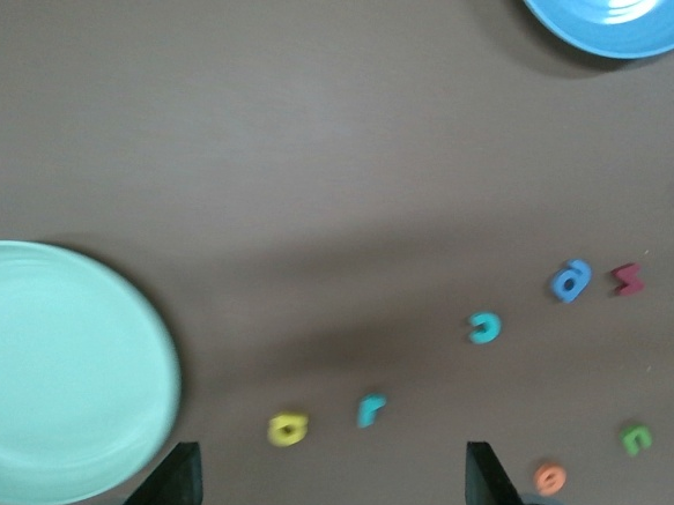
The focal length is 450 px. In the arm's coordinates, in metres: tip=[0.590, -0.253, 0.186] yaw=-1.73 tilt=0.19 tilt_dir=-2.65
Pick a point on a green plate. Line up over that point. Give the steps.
Green plate: at (86, 372)
Where the gripper would land: (321, 305)
Gap right in the image: about -0.177 m
Gap up in the image: about -0.040 m
Image right, in the arm's axes = (cos(yaw), sin(yaw)) = (cos(-1.73), sin(-1.73)) = (-0.159, -0.987)
Image up, in the arm's axes = (-sin(yaw), cos(yaw)) = (0.987, -0.159)
Move = gap right * image right + gap up * image up = -0.177 * (-0.159, -0.987) + (-0.040) * (0.987, -0.159) = (-0.011, 0.181) m
Target = tip + move = (0.590, -0.253) + (-0.011, 0.181) = (0.579, -0.072) m
Distance to move = sqrt((-0.011)^2 + 0.181^2) = 0.181 m
Lined up before moving (within 0.02 m)? 0.181 >= 0.02, so no
